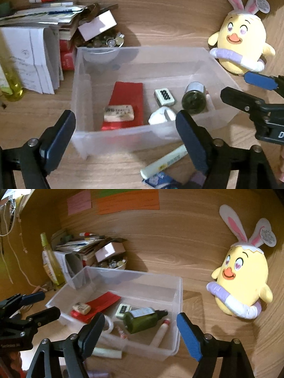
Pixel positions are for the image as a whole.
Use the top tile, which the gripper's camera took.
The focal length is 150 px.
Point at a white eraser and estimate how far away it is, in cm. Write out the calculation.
Location: (119, 113)
Edge pixels: (103, 114), (133, 112)
Span in pixels = √((133 − 103)² + (114 − 112)²) = 30 px
Physical span ≈ 4.0 cm
Depth = focal length × physical span ÷ span in pixels = 150 × 4.0 ÷ 30 = 20.0 cm
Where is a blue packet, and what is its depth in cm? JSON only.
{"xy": [161, 182], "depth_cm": 14.8}
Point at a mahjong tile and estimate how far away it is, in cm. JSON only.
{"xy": [164, 96], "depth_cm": 24.9}
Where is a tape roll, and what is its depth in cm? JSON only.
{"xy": [161, 116], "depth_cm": 19.6}
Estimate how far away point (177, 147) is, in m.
0.196
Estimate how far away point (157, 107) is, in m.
0.254
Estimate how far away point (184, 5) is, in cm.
34.6
